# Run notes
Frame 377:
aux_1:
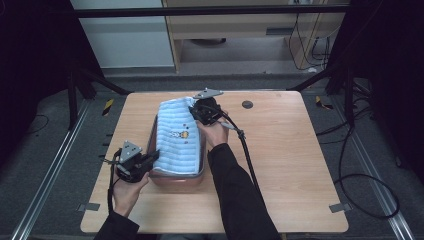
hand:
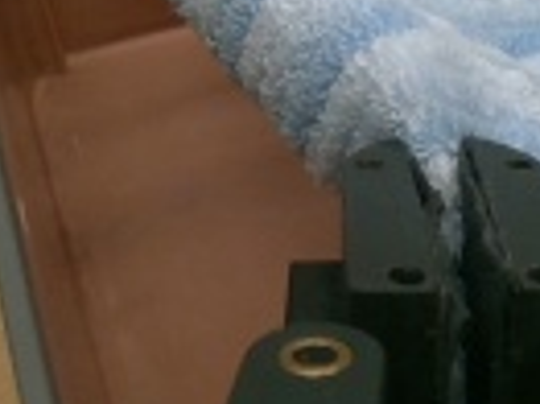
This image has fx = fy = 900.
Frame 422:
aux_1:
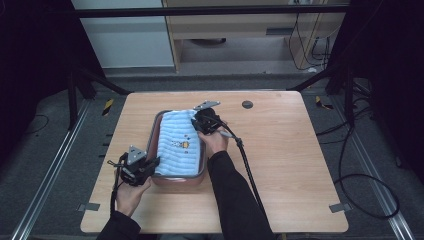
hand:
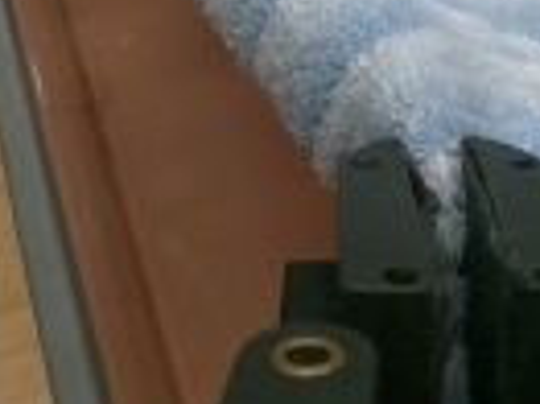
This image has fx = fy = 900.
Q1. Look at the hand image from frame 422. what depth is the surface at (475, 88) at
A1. Maybe 0.132 m.

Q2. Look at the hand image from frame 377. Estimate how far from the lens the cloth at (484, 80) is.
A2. Maybe 0.137 m.

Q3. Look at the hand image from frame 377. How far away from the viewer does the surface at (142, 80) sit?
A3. Roughly 0.307 m from the viewpoint.

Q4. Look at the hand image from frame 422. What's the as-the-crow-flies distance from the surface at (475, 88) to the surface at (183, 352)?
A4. Close to 0.092 m.

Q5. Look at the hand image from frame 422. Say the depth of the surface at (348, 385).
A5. Looks like 0.066 m.

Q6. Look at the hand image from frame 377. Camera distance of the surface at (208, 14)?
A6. That's 0.139 m.

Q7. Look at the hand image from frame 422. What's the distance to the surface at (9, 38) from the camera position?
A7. Its depth is about 0.128 m.

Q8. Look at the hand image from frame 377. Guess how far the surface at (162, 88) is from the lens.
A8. Depth: 0.305 m.

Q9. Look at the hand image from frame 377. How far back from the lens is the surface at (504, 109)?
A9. I'd estimate 0.137 m.

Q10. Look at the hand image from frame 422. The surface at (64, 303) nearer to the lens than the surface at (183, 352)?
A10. Yes.

